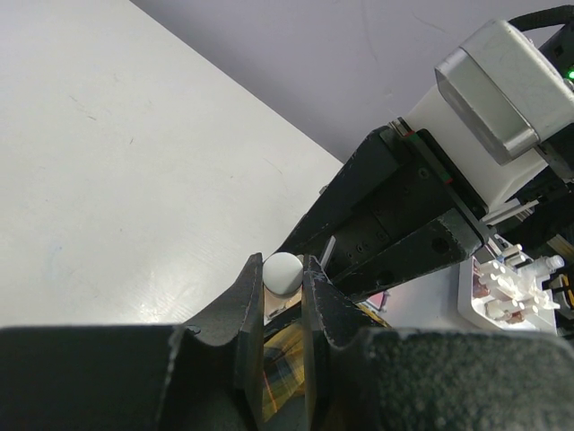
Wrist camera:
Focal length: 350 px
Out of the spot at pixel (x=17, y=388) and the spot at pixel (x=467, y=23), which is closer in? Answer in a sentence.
The spot at pixel (x=17, y=388) and the spot at pixel (x=467, y=23) differ in depth, and the closer of them is the spot at pixel (x=17, y=388).
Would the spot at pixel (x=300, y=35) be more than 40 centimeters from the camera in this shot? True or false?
true
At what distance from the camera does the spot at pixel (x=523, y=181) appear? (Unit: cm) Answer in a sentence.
The image puts the spot at pixel (x=523, y=181) at a depth of 14.8 centimeters.
